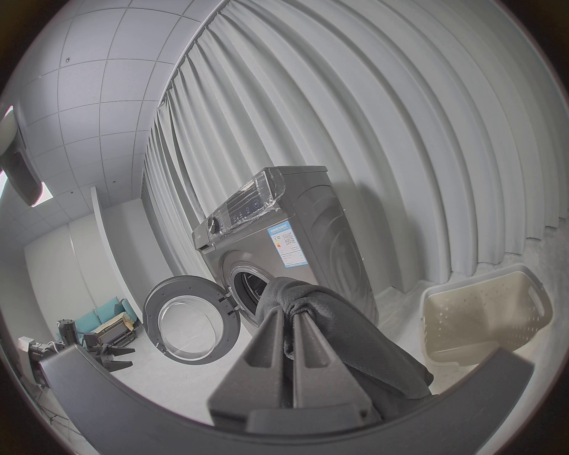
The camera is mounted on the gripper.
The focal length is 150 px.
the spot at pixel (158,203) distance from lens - 2.03m
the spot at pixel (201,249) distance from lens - 0.68m
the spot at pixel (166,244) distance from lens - 2.73m
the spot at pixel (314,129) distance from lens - 0.75m
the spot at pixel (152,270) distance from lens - 3.05m
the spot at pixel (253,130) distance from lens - 0.98m
